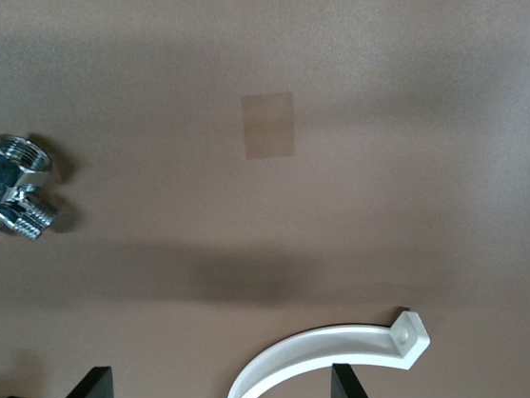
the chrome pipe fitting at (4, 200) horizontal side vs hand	left
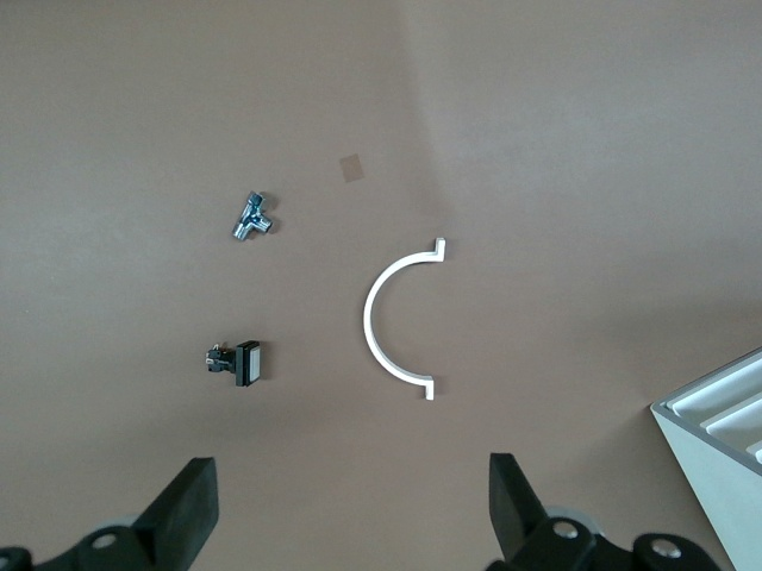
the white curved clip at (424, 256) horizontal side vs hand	right
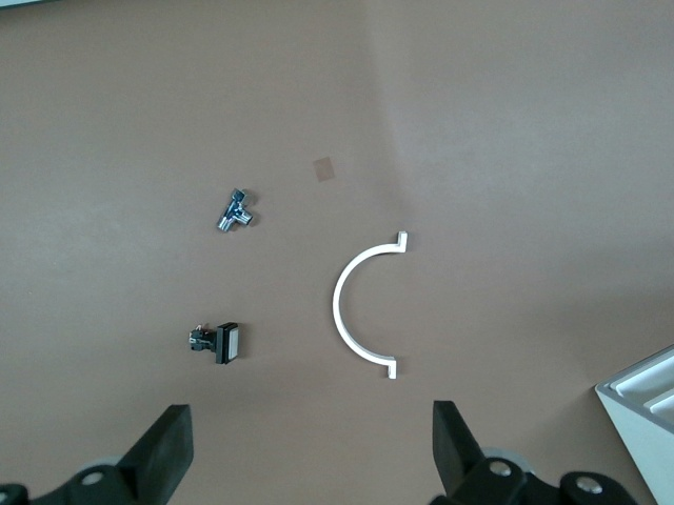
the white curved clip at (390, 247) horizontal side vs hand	right
